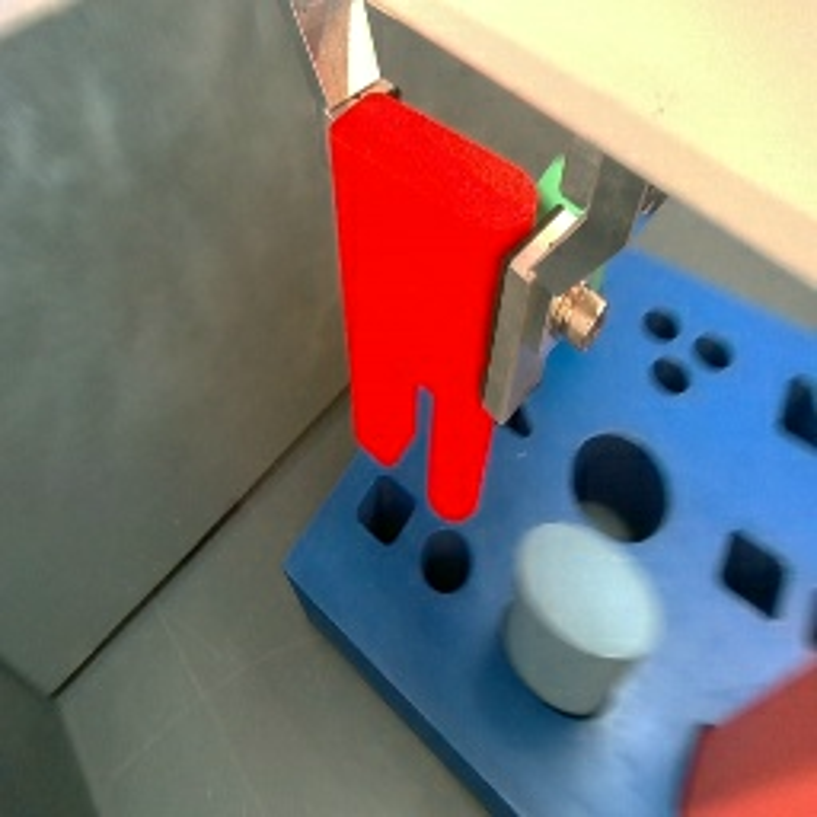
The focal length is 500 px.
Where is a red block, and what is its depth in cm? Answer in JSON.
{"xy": [429, 218], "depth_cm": 11.1}
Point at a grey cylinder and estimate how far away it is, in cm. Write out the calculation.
Location: (582, 611)
Edge pixels: (518, 668), (625, 554)
Size in the image = √((625 - 518)² + (668 - 554)²) = 156 px
Real size ≈ 5.1 cm
Depth = focal length × real size / size in the image = 500 × 5.1 / 156 = 16.3 cm
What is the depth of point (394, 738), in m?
0.229
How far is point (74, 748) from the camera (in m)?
0.239
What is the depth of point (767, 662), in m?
0.185
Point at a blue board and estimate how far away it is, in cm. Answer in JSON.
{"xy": [690, 422], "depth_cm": 23.5}
